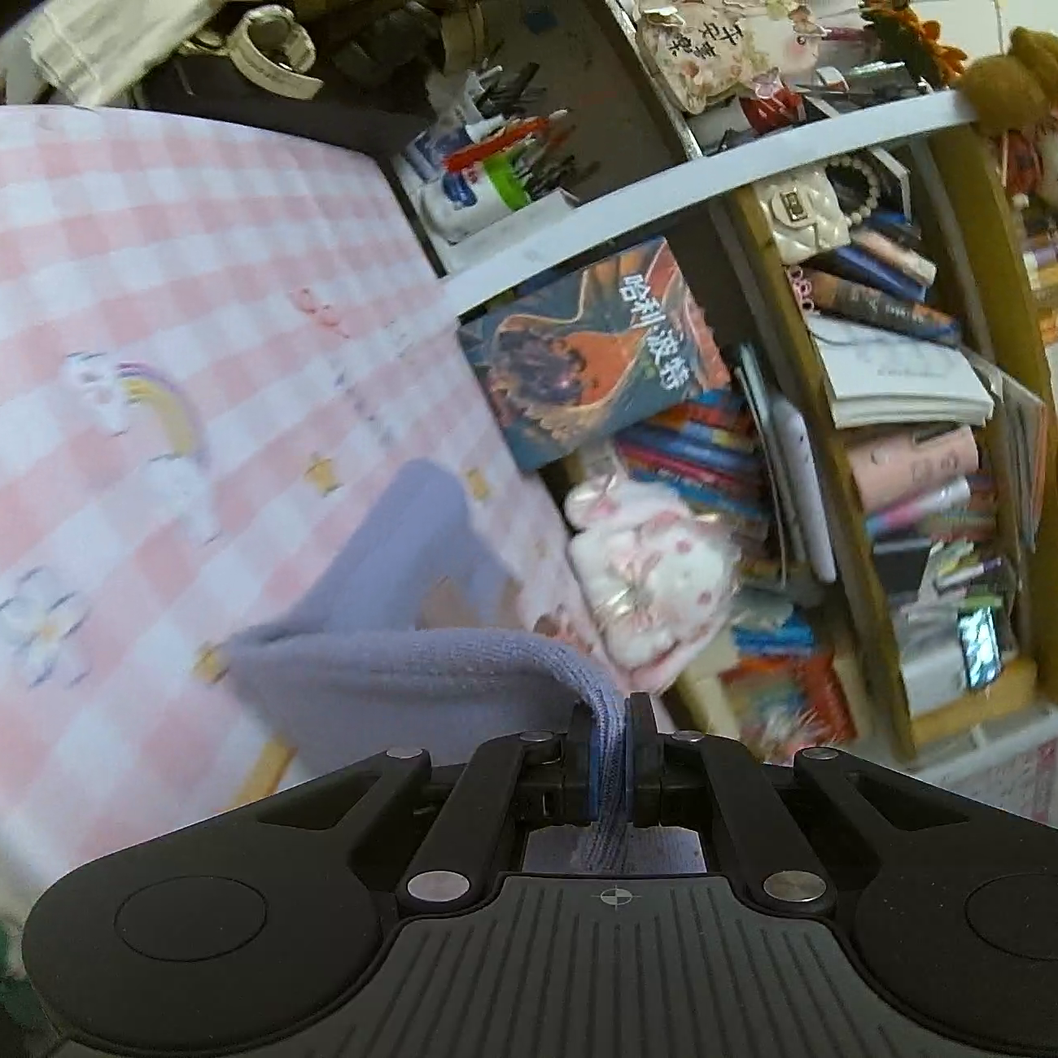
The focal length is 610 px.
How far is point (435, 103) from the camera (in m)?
0.545
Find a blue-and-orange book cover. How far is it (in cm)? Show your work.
Location: (592, 350)
Edges: (489, 399), (699, 307)
Apparent size = √((699 − 489)² + (399 − 307)²) = 229 px
Physical size ≈ 23.0 cm
Distance from the camera = focal length × physical size ÷ apparent size = 610 × 23.0 ÷ 229 = 61.3 cm
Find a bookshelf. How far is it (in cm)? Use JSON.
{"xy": [852, 520], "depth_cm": 67.8}
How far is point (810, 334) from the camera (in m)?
0.615
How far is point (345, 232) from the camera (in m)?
0.407
